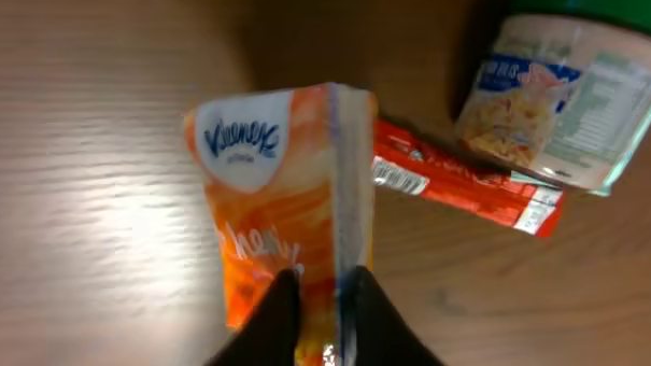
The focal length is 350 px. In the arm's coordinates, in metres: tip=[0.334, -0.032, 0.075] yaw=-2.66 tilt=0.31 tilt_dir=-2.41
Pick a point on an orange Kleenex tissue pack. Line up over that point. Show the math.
Orange Kleenex tissue pack: pixel (268, 194)
Spot straight below the gripper: (317, 298)
Offset right in the image ≈ -0.010 m
Offset up in the image ≈ 0.029 m
Image right, in the arm's axes = (cos(yaw), sin(yaw)) = (cos(-2.66), sin(-2.66)) = (-0.886, -0.463)
Image up, in the arm's axes = (-sin(yaw), cos(yaw)) = (0.463, -0.886)
Move = offset right · image right + offset up · image up = -0.010 · (-0.886, -0.463) + 0.029 · (0.463, -0.886) = (0.022, -0.021) m
New position = tip + move = (0.334, -0.032) + (0.022, -0.021) = (0.356, -0.053) m
Length of the move = √(0.022² + (-0.021)²) = 0.030 m
Lined up before the move (within 0.02 m)? 0.030 ≥ 0.02, so no
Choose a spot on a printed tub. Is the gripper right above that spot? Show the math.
Printed tub: pixel (560, 97)
Spot straight below the gripper: (317, 298)
Offset right in the image ≈ 0.106 m
Offset up in the image ≈ 0.046 m
Image right, in the arm's axes = (cos(yaw), sin(yaw)) = (cos(-2.66), sin(-2.66)) = (-0.886, -0.463)
Image up, in the arm's axes = (-sin(yaw), cos(yaw)) = (0.463, -0.886)
Move = offset right · image right + offset up · image up = 0.106 · (-0.886, -0.463) + 0.046 · (0.463, -0.886) = (-0.073, -0.090) m
New position = tip + move = (0.334, -0.032) + (-0.073, -0.090) = (0.261, -0.122) m
Length of the move = √((-0.073)² + (-0.090)²) = 0.116 m
Lined up (within 0.02 m)? 0.116 ≥ 0.02, so no
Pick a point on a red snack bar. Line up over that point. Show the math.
Red snack bar: pixel (463, 183)
Spot straight below the gripper: (317, 298)
Offset right in the image ≈ 0.112 m
Offset up in the image ≈ -0.011 m (measured in the arm's xy plane; from this camera angle, the point appears above the landing spot)
Image right, in the arm's axes = (cos(yaw), sin(yaw)) = (cos(-2.66), sin(-2.66)) = (-0.886, -0.463)
Image up, in the arm's axes = (-sin(yaw), cos(yaw)) = (0.463, -0.886)
Move = offset right · image right + offset up · image up = 0.112 · (-0.886, -0.463) + (-0.011) · (0.463, -0.886) = (-0.104, -0.042) m
New position = tip + move = (0.334, -0.032) + (-0.104, -0.042) = (0.230, -0.074) m
Length of the move = √((-0.104)² + (-0.042)²) = 0.112 m
Lined up before the move (within 0.02 m)? 0.112 ≥ 0.02, so no
